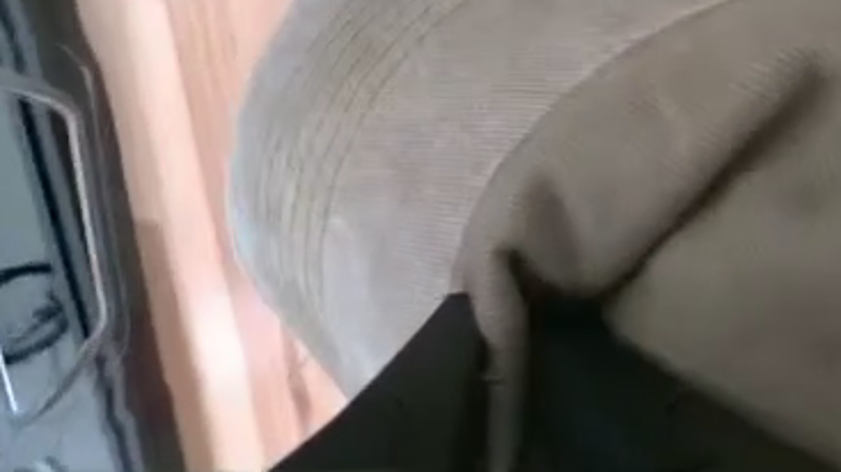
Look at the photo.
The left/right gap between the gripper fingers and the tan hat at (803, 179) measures 3.4 cm to the right.
